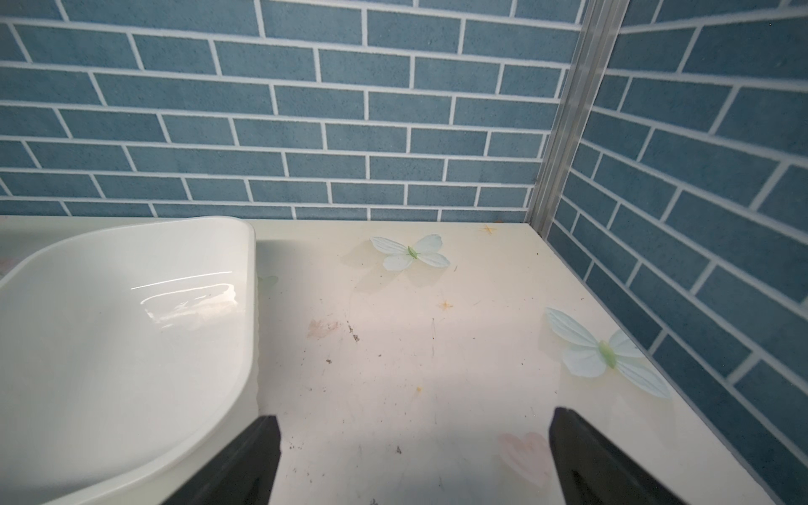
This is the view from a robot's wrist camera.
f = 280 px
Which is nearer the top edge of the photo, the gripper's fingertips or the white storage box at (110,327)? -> the white storage box at (110,327)
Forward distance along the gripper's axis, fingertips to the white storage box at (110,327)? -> 147 millimeters
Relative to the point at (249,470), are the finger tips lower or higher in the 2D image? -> higher
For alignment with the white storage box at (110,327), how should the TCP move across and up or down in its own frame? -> 281 millimeters to the left and 83 millimeters down
